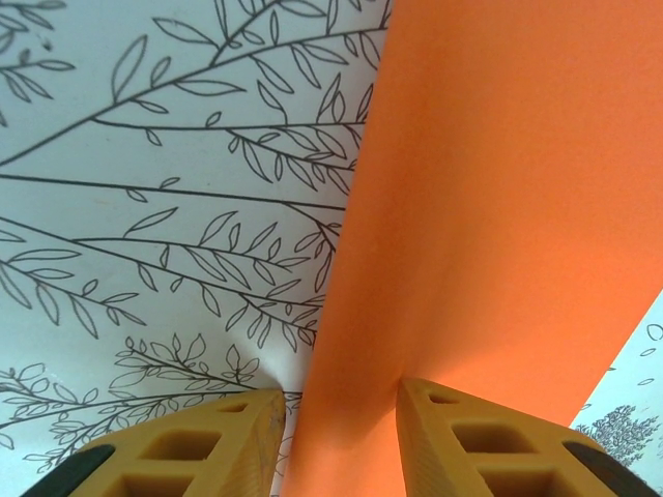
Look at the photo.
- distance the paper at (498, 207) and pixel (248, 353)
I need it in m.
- 0.058 metres
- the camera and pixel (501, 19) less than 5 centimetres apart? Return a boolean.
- false
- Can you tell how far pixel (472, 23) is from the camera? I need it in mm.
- 61 millimetres
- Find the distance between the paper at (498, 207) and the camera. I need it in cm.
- 8.0 centimetres
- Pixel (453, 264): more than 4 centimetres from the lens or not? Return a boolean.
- true
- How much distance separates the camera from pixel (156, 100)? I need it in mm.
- 56 millimetres
